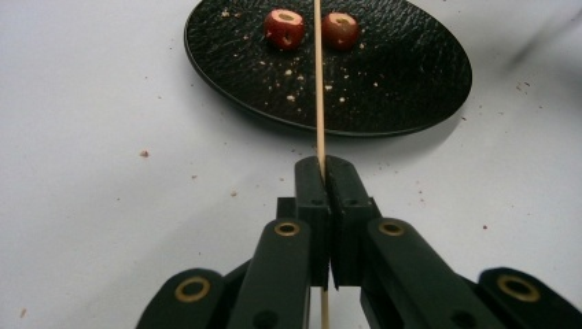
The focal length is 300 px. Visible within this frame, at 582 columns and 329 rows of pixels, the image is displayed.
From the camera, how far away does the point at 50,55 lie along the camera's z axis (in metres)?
0.208

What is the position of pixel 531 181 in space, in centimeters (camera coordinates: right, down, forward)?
(14.8, 1.0, 18.2)

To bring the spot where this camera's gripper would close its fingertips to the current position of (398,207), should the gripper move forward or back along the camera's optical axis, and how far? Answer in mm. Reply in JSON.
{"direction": "forward", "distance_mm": 47}

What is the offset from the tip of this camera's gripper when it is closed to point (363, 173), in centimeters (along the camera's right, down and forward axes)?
(3.2, -0.2, 5.9)

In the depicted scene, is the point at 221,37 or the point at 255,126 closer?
the point at 255,126

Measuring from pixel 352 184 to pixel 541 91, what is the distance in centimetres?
25.6

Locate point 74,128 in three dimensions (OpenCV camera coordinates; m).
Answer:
(-0.125, -0.021, 0.171)

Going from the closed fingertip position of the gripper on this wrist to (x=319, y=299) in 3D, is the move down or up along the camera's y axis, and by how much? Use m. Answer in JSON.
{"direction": "down", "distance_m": 0.048}

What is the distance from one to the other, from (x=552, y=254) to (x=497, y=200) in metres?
0.035

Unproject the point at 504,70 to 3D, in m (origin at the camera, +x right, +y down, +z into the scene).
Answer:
(0.187, -0.083, 0.260)

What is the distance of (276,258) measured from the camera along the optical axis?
6.2 centimetres

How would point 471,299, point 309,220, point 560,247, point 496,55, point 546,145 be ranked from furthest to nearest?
point 496,55 → point 546,145 → point 560,247 → point 309,220 → point 471,299

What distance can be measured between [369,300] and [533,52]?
332mm

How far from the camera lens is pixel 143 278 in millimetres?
126

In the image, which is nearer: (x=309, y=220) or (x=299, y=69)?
(x=309, y=220)

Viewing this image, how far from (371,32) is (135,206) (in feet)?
0.740

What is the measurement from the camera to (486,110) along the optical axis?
0.222m

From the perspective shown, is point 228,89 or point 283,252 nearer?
point 283,252

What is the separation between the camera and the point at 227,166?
16.6cm

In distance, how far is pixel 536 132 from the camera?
0.695 feet

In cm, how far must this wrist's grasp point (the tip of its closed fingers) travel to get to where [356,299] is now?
5.4

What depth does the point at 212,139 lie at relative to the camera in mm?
176

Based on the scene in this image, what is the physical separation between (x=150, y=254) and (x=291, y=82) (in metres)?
0.132

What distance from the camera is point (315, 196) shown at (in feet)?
0.271

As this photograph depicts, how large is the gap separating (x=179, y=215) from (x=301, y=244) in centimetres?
9.7

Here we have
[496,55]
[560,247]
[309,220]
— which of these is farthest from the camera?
[496,55]

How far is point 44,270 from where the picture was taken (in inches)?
4.87
